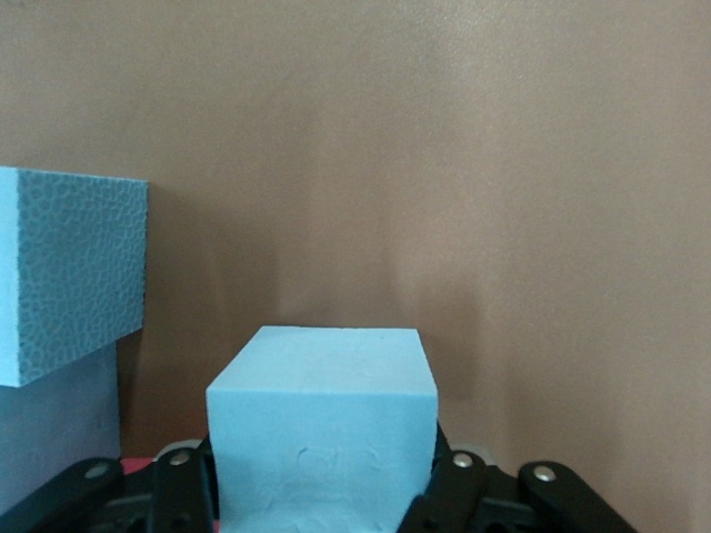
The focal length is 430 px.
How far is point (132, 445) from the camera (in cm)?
18.4
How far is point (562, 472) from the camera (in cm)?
10.1
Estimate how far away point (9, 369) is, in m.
0.12
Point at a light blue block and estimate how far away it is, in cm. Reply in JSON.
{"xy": [322, 413], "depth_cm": 10.8}
